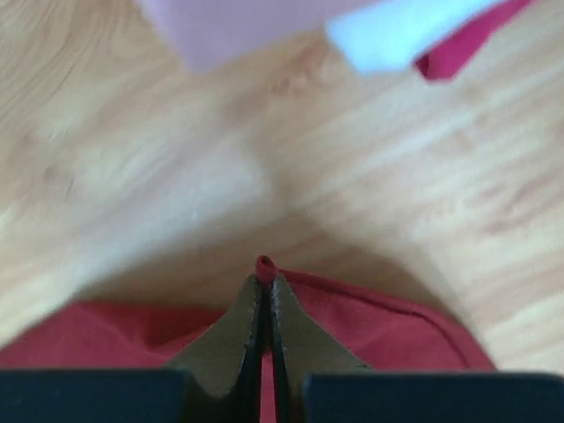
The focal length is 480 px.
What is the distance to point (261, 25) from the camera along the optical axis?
99 mm

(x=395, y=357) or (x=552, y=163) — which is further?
(x=395, y=357)

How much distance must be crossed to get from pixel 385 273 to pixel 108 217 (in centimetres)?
11.2

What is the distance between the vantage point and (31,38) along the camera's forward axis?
157mm

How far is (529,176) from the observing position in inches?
6.73

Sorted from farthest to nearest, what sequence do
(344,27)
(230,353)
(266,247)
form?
1. (266,247)
2. (344,27)
3. (230,353)

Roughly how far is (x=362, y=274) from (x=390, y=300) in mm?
16

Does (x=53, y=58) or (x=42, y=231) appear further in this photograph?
(x=42, y=231)

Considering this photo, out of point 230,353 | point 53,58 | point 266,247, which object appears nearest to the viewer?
point 230,353

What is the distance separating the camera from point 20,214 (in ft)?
0.605

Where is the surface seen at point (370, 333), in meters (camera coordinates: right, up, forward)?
(0.037, -0.051, 0.198)

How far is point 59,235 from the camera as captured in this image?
18.7 centimetres

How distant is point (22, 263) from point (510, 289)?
0.200 meters

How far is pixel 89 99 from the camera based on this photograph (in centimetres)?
16.4

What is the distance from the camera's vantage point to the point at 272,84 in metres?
0.161

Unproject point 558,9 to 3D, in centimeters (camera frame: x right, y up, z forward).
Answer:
(8.5, 6.3, 14.9)

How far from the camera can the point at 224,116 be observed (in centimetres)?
16.6

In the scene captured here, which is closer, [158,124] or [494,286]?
[158,124]

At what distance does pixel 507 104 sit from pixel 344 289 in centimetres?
8.9

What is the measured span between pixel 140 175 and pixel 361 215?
84 millimetres

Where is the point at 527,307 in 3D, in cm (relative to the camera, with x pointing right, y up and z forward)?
(10.1, -3.9, 19.4)

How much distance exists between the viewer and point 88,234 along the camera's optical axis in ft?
0.613

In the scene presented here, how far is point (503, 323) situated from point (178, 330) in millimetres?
136
